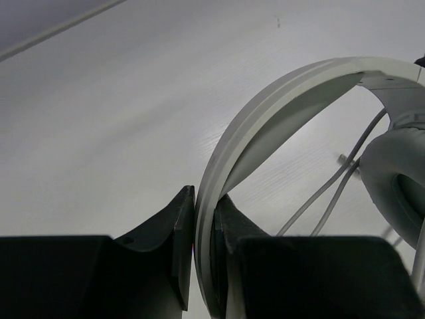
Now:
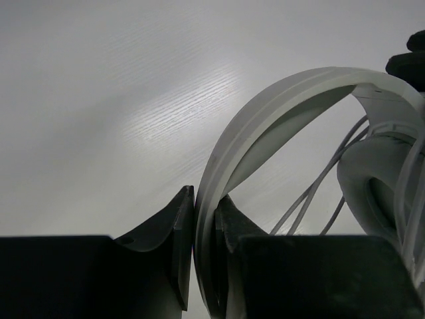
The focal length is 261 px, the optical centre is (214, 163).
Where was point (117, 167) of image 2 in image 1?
hidden
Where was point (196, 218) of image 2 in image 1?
on the gripper
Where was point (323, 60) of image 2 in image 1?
hidden
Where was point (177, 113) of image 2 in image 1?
hidden
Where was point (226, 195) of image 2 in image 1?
on the gripper
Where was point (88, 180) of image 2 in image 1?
hidden
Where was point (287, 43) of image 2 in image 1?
hidden
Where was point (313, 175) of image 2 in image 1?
hidden
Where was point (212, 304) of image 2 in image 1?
on the gripper
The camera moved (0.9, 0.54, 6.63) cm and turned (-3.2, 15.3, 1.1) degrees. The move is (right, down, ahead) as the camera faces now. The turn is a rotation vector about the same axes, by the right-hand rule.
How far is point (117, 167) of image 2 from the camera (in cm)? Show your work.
In image 1: hidden, so can't triangulate
Depth ≈ 33.9 cm
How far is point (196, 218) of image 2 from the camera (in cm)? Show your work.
In image 1: it moves with the camera, so can't triangulate
Depth ≈ 12.0 cm
